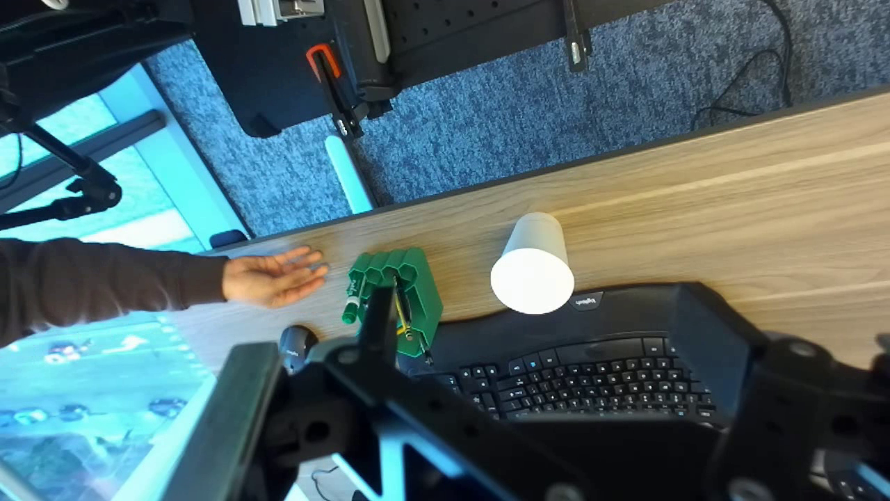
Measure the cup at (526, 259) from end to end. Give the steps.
Physical size ≈ 11.6 cm
Endpoints: (517, 221), (540, 313)
Size in the image = √((540 - 517)² + (313 - 221)²) = 95 px
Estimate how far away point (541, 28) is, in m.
0.504
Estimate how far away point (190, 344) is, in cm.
95.3
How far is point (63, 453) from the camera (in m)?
2.255
